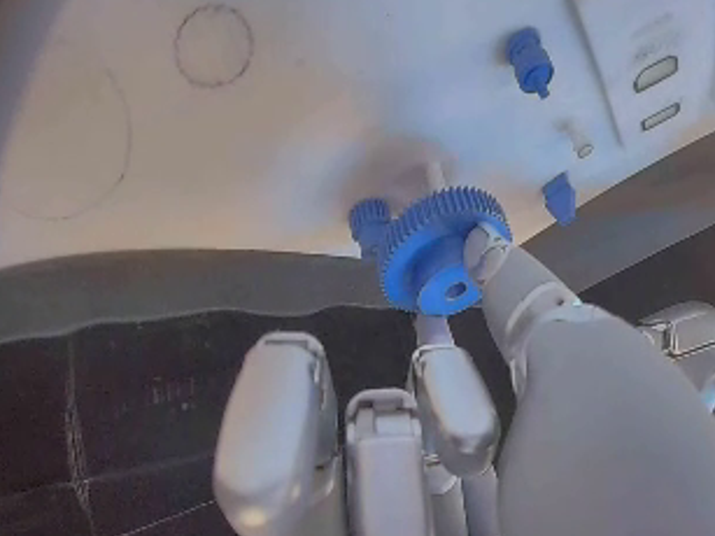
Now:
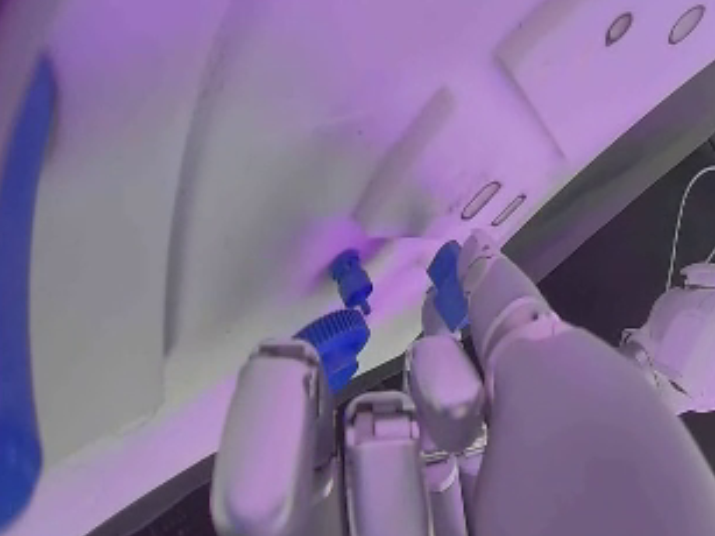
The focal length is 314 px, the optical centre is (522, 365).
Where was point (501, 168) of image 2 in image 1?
[681, 55]
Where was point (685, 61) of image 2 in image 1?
out of view
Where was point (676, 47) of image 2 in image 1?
out of view
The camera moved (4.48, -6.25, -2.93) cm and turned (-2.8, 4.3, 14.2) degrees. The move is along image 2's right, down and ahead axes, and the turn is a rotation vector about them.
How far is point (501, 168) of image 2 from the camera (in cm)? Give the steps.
Same point in image 1: (681, 55)
Lens distortion: too large to triangulate
Estimated depth ~ 13.7 cm
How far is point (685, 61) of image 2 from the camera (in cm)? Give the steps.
Same point in image 1: out of view, so can't triangulate
Estimated depth ~ 14.2 cm
